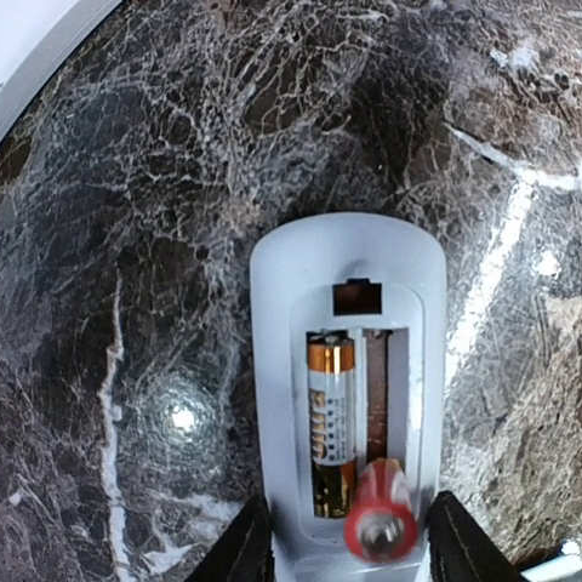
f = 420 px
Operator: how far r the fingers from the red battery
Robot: ~0.5 inches
